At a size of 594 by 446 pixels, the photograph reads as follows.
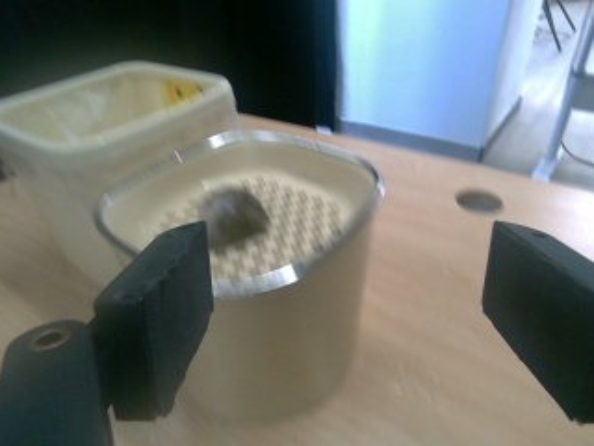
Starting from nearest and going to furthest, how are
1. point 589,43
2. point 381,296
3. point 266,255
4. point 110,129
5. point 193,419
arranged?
1. point 266,255
2. point 193,419
3. point 381,296
4. point 110,129
5. point 589,43

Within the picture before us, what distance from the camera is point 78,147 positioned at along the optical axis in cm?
26.1

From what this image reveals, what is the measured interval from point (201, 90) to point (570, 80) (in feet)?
5.712

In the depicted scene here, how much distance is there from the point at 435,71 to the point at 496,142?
0.524 meters

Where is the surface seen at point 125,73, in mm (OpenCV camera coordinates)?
(-172, -150, 409)

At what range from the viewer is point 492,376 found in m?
0.267

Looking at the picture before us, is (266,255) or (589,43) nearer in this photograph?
(266,255)

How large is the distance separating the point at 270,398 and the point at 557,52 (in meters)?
3.869

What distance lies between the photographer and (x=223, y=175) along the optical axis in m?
0.293

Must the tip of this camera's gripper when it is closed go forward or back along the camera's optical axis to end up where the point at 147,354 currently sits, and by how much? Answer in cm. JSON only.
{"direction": "back", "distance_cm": 4.5}

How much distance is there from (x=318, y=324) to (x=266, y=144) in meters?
0.140

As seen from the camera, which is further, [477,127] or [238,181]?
[477,127]

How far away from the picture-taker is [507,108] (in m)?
1.995

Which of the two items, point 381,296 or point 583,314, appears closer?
point 583,314

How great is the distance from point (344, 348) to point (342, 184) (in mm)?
105

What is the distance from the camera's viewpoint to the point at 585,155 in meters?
1.795

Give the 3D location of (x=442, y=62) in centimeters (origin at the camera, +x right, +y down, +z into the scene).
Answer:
(61.6, -67.8, 167.1)

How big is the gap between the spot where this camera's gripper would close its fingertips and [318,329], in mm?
121

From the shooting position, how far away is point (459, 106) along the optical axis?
1.723 m

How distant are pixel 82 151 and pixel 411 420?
0.881 feet

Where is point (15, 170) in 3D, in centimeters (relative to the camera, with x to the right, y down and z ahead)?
(-22.0, -4.2, 32.3)

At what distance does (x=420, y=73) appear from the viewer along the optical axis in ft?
5.749

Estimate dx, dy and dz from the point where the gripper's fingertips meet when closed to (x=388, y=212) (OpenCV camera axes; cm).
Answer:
(8.6, -1.7, 32.0)

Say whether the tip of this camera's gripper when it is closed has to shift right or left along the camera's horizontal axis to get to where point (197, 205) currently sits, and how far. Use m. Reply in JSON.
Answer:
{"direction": "left", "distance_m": 0.079}

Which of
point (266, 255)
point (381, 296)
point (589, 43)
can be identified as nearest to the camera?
point (266, 255)

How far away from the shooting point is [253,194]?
0.878ft

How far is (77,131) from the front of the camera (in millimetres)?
375
